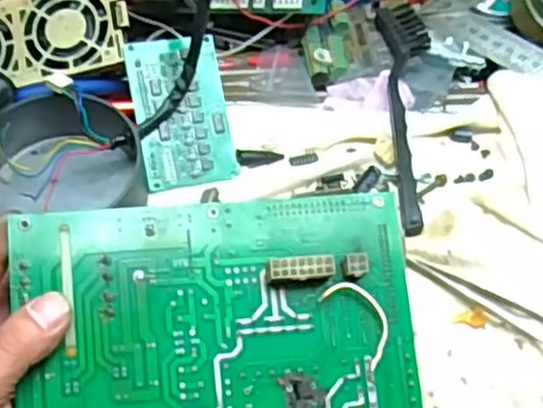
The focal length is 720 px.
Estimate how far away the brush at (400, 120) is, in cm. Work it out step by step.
Opposite edges: (389, 8), (419, 235)
Physical span across the view: about 14.8 cm
Span in pixels = sqrt((419 - 389)^2 + (235 - 8)^2) = 229 px
Distance from the camera = focal length * physical span / span in pixels = 720 * 14.8 / 229 = 46.5 cm
